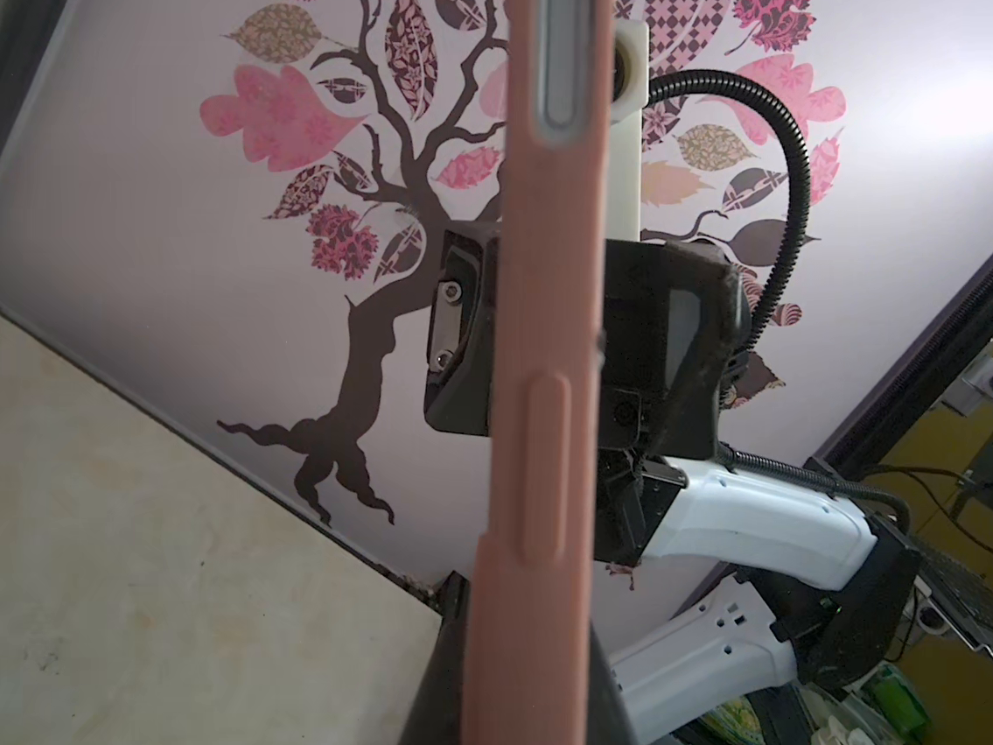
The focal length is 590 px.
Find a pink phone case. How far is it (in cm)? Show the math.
Location: (530, 588)
Edge pixels: (496, 338), (597, 342)
Apparent size = √((597 - 496)² + (342 - 338)²) = 101 px
Real size ≈ 1.0 cm
Distance from the camera = focal length × real size / apparent size = 590 × 1.0 / 101 = 5.8 cm
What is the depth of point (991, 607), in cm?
65.7
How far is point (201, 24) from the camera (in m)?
0.651
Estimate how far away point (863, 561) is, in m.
0.386
